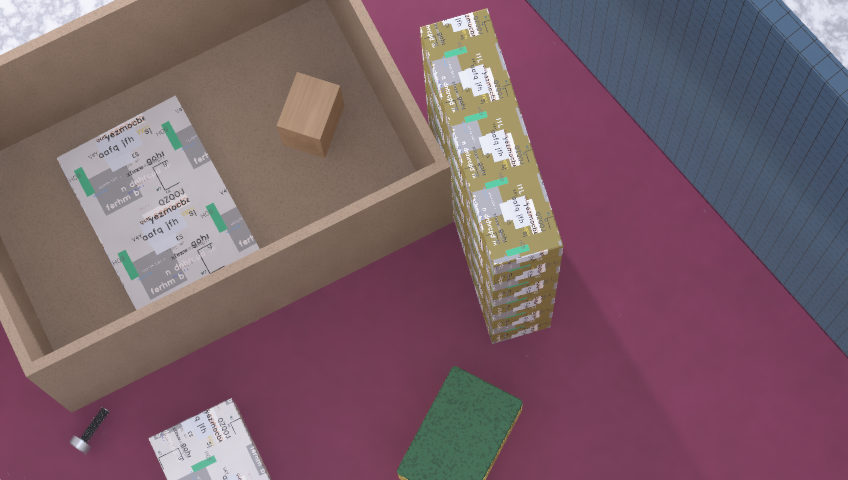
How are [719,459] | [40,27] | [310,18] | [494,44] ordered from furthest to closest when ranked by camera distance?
[40,27] → [310,18] → [719,459] → [494,44]

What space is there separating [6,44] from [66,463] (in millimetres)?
1088

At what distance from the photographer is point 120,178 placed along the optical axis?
66.69 inches

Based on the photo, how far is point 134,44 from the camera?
64.89 inches

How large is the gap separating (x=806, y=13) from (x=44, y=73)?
1.288 m

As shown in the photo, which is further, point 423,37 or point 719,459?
point 719,459

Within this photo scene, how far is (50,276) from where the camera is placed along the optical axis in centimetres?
168.5

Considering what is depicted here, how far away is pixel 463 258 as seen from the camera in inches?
66.18

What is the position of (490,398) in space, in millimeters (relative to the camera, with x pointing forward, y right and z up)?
(1610, 57, -136)

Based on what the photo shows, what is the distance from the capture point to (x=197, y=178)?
1692mm

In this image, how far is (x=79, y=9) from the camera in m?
2.601

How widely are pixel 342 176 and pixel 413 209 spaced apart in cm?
13.3

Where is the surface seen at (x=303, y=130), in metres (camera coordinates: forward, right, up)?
(1.656, -0.107, 0.097)

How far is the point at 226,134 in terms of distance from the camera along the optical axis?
1.715 metres

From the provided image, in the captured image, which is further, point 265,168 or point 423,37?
point 265,168

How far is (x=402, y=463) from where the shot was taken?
159.8cm

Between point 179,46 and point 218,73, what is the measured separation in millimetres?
50
